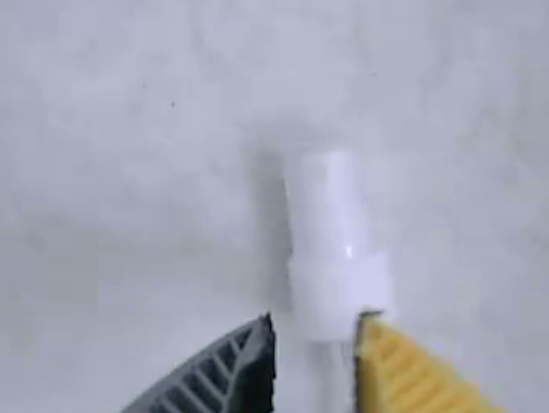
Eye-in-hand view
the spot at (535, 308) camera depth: 16.4 centimeters
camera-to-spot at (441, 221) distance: 16.3 centimeters
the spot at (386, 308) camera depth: 16.3 centimeters
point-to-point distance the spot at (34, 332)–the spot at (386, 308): 8.6 centimeters
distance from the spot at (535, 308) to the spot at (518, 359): 1.3 centimeters
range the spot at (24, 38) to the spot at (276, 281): 7.9 centimeters
